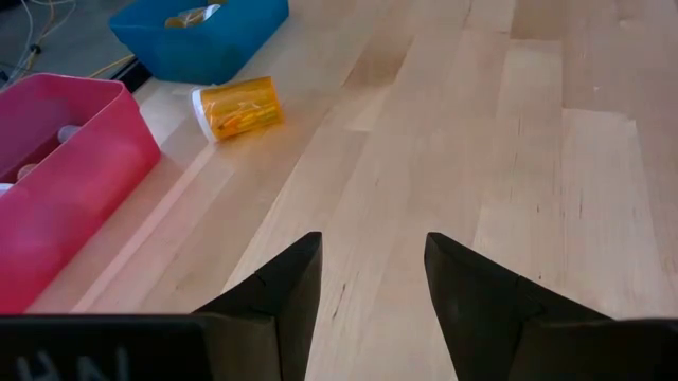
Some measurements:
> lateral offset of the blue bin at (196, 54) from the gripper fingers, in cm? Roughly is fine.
left by 16 cm
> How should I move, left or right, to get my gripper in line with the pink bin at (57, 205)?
left
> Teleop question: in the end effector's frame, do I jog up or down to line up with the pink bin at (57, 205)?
down
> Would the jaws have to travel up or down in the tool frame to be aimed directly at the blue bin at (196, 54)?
up
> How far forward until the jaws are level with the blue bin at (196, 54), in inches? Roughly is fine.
11 in
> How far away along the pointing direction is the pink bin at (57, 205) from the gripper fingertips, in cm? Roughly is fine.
12 cm
